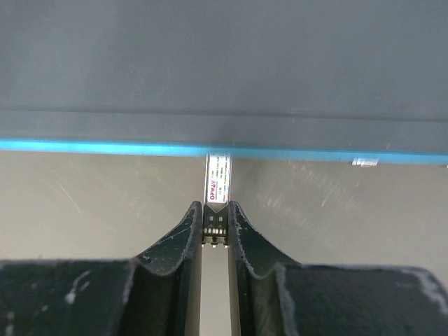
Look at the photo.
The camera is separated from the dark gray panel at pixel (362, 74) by 4.9in.
